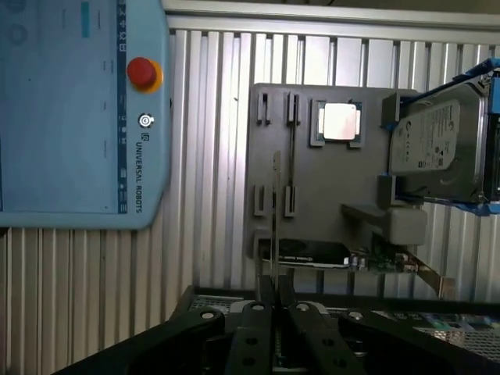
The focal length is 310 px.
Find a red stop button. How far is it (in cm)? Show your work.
Pixel: (141, 72)
Edges: (134, 58), (148, 86)
Apparent size = √((148 − 134)² + (86 − 58)²) = 31 px
Physical size ≈ 3.1 cm
Depth = focal length × physical size ÷ apparent size = 310 × 3.1 ÷ 31 = 31.0 cm
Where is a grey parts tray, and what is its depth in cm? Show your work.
Pixel: (326, 173)
Edges: (246, 169), (378, 175)
Apparent size = √((378 − 246)² + (175 − 169)²) = 132 px
Physical size ≈ 16.4 cm
Depth = focal length × physical size ÷ apparent size = 310 × 16.4 ÷ 132 = 38.5 cm
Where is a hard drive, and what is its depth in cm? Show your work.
Pixel: (445, 150)
Edges: (444, 86), (444, 202)
Apparent size = 202 − 86 = 116 px
Physical size ≈ 10.8 cm
Depth = focal length × physical size ÷ apparent size = 310 × 10.8 ÷ 116 = 28.9 cm
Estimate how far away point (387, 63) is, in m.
0.380
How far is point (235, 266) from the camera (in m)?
0.392
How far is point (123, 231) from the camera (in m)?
0.390
